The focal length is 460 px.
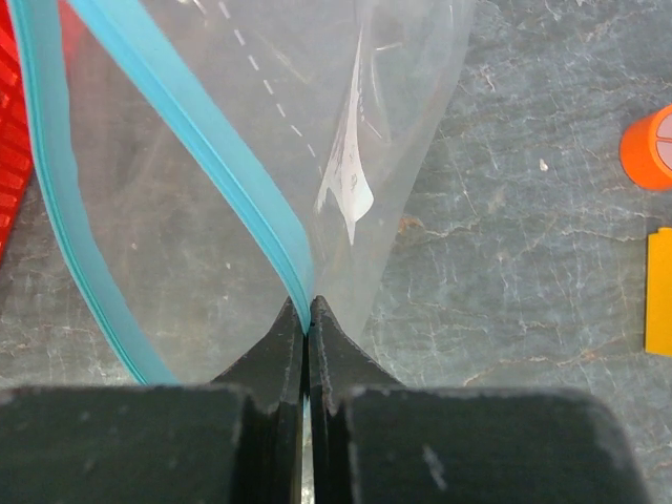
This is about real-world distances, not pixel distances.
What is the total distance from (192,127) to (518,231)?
333 millimetres

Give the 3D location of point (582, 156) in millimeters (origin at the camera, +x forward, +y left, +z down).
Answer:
(386, -204, -79)

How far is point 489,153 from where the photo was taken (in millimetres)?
376

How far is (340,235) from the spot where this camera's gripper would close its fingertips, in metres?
0.200

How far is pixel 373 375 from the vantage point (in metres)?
0.084

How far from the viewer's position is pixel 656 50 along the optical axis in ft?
1.320

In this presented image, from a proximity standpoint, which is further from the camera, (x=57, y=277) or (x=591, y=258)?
(x=591, y=258)

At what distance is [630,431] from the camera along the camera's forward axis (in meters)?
0.374

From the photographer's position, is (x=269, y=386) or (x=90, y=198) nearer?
(x=269, y=386)

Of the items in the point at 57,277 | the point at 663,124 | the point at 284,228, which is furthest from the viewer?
the point at 663,124

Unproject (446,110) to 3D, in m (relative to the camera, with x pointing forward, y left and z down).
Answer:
(0.374, -0.090, -0.115)

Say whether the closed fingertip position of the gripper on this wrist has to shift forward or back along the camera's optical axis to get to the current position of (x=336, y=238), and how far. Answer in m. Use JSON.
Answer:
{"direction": "forward", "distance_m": 0.196}

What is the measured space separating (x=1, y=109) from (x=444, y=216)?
12.33 inches

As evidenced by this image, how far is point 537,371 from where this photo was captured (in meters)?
0.368

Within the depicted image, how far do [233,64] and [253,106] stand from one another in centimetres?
3.8

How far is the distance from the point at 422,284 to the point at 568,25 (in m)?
0.255

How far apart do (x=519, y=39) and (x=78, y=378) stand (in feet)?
1.454

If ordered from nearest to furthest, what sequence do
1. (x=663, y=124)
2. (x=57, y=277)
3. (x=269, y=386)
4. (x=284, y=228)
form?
(x=269, y=386) → (x=284, y=228) → (x=57, y=277) → (x=663, y=124)

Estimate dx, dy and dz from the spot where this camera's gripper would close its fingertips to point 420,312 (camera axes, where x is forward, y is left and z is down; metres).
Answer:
(0.210, -0.076, 0.030)

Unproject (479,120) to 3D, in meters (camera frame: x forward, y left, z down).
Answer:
(0.377, -0.117, -0.108)

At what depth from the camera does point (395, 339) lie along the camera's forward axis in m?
0.355

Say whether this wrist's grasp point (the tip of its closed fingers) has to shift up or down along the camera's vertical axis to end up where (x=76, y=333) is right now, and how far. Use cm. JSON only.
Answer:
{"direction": "down", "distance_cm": 4.3}

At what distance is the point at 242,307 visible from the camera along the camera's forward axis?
342 mm

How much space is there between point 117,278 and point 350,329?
18.0 cm

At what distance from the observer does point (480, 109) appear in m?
0.378

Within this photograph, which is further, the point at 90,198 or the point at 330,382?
the point at 90,198

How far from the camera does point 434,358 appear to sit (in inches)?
14.10
